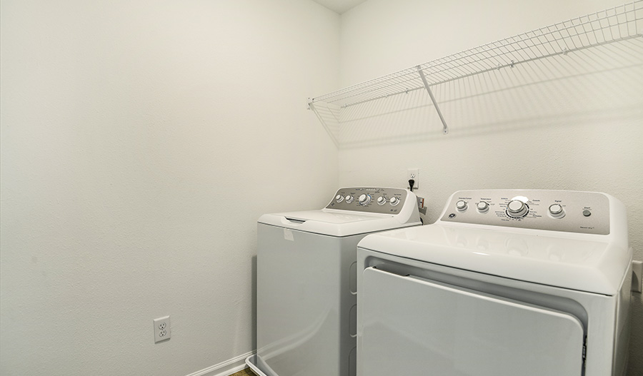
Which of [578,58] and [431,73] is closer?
[578,58]

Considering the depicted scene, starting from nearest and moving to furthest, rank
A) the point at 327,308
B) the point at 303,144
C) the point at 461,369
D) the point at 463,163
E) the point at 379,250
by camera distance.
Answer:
the point at 461,369
the point at 379,250
the point at 327,308
the point at 463,163
the point at 303,144

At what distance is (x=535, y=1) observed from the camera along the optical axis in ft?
4.42

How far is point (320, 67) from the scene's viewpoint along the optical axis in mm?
2129

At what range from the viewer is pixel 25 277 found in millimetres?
1184

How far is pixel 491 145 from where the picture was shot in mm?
1498

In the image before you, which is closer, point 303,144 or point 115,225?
point 115,225

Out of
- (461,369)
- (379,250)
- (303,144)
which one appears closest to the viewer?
(461,369)

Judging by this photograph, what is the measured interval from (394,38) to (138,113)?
4.71ft

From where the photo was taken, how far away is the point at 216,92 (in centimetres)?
165

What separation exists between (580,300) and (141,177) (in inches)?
61.2

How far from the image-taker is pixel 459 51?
1584 mm

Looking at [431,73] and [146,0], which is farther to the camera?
[431,73]

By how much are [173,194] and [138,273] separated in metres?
0.38

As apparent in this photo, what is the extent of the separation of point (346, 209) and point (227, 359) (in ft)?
3.37

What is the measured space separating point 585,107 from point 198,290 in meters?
1.87

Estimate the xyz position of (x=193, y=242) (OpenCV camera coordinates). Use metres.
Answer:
(-0.63, 0.27, 1.58)

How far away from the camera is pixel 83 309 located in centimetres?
129

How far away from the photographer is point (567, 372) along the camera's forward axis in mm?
644

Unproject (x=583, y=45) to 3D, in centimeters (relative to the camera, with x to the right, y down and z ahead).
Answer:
(104, -57, 127)

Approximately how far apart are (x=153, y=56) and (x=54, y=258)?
3.06ft

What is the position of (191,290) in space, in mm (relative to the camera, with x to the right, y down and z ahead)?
(-642, 507, 1577)

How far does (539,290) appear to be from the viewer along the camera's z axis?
2.25 feet
